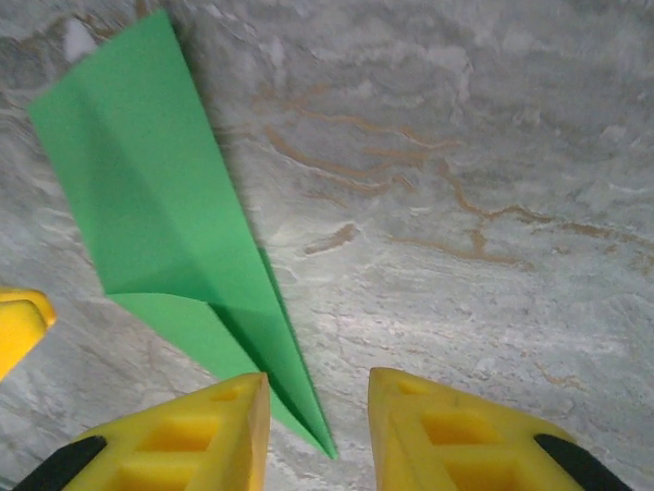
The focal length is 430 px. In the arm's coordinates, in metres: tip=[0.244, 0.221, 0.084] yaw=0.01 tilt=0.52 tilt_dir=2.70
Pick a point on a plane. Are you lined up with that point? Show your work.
Plane: at (150, 207)
Going straight down, the gripper lands at: (406, 288)
Error right in the image ≈ -0.119 m
Error up in the image ≈ 0.024 m
Image right, in the arm's axes = (cos(yaw), sin(yaw)) = (cos(0.01), sin(0.01)) = (1.000, 0.010)
Image up, in the arm's axes = (-sin(yaw), cos(yaw)) = (-0.010, 1.000)
Move = error right · image right + error up · image up = -0.119 · (1.000, 0.010) + 0.024 · (-0.010, 1.000) = (-0.119, 0.023) m
New position = tip + move = (0.244, 0.221) + (-0.119, 0.023) = (0.125, 0.244) m
Distance to move = √((-0.119)² + 0.023²) = 0.121 m
Lined up (within 0.02 m)? 0.121 ≥ 0.02, so no
